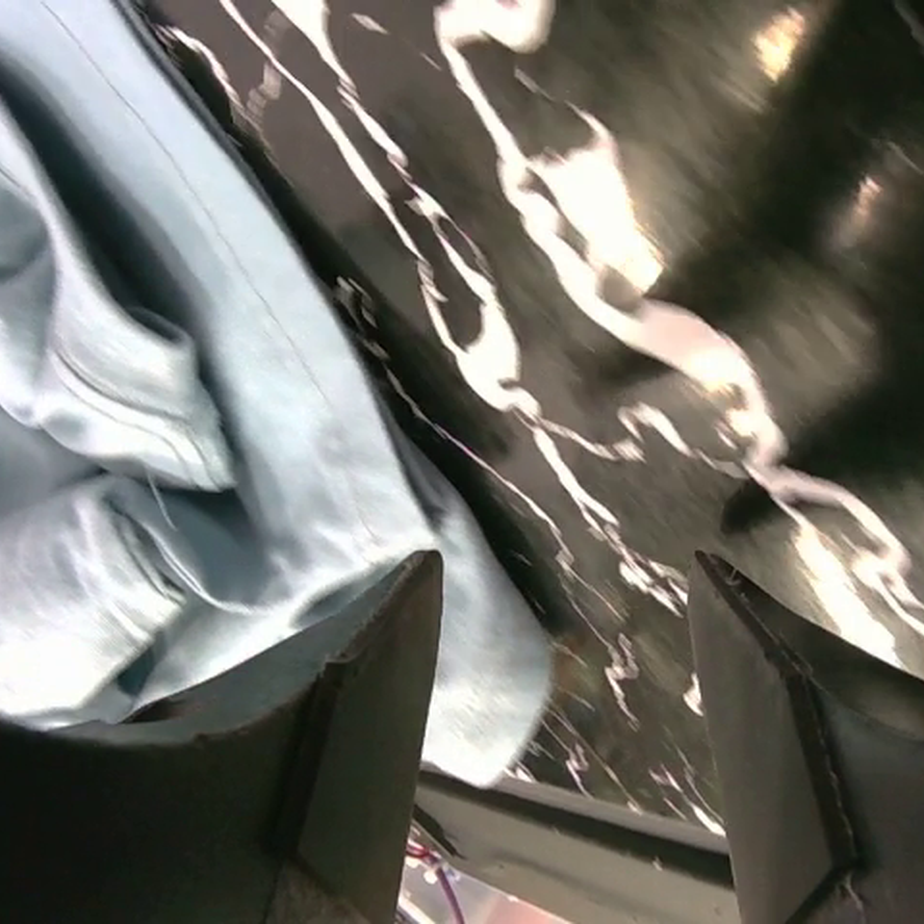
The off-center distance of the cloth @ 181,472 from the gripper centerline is 0.100 metres to the left.
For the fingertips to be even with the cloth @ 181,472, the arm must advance 0.044 metres.
